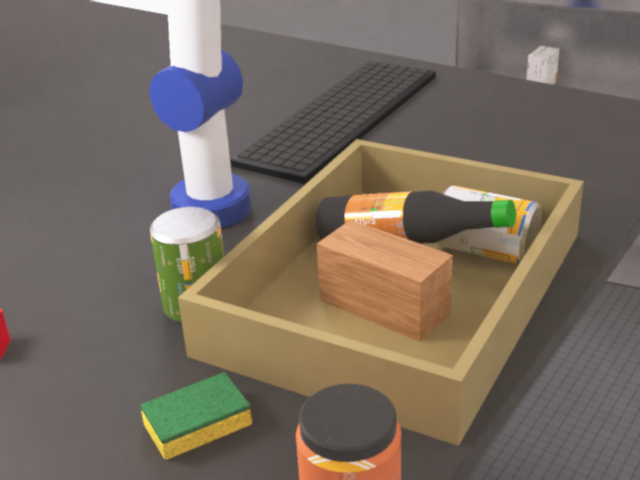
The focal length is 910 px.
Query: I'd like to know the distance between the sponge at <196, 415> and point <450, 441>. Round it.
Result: 9 inches
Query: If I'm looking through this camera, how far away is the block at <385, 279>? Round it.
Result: 37 inches
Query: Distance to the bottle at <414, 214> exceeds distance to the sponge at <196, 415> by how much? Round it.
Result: 7 inches
